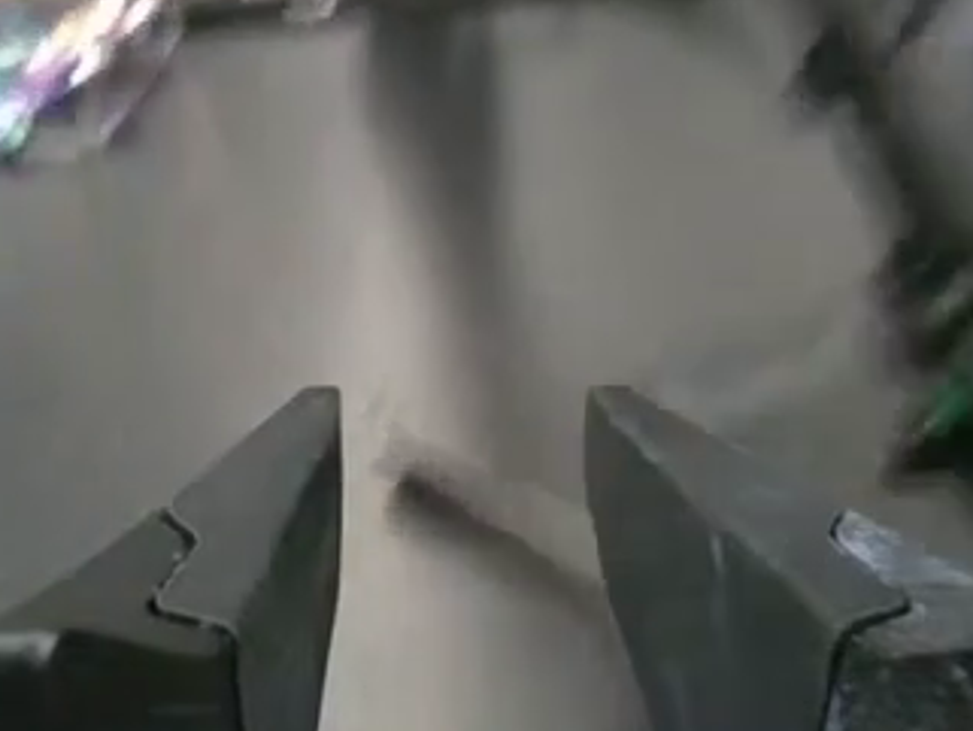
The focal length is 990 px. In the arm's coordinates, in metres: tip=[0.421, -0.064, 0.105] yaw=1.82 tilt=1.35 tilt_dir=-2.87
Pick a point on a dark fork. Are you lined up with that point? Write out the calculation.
Dark fork: at (495, 523)
Where the gripper would land if lowered straight down: below the image
Offset right in the image ≈ 0.005 m
Offset up in the image ≈ 0.084 m
Image right, in the arm's axes = (cos(yaw), sin(yaw)) = (cos(1.82), sin(1.82)) = (-0.247, 0.969)
Image up, in the arm's axes = (-sin(yaw), cos(yaw)) = (-0.969, -0.247)
Move = offset right · image right + offset up · image up = 0.005 · (-0.247, 0.969) + 0.084 · (-0.969, -0.247) = (-0.083, -0.016) m
Target = tip + move = (0.421, -0.064) + (-0.083, -0.016) = (0.338, -0.080) m
Length of the move = √((-0.083)² + (-0.016)²) = 0.085 m
Lined up (within 0.02 m)? 0.085 ≥ 0.02, so no
